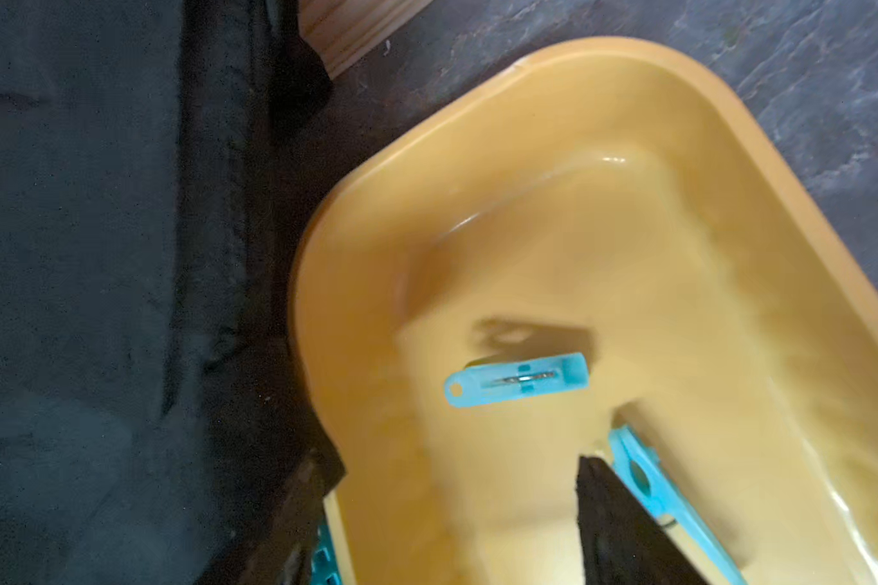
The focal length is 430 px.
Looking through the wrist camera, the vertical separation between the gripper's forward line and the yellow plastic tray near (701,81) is 7.1 centimeters up.
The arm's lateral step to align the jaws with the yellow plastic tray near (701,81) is 7.1 centimeters right.
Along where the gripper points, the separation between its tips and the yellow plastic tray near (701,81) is 6.4 centimeters.
